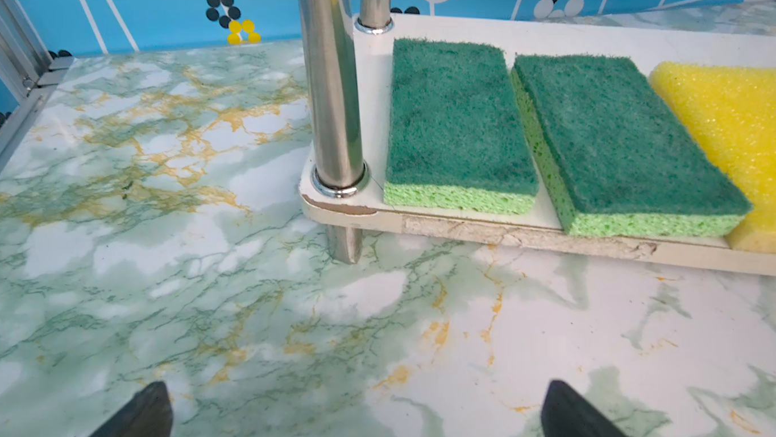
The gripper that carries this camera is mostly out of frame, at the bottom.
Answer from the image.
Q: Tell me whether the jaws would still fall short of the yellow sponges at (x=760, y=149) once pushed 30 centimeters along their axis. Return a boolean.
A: false
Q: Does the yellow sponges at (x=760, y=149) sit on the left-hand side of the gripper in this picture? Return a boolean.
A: false
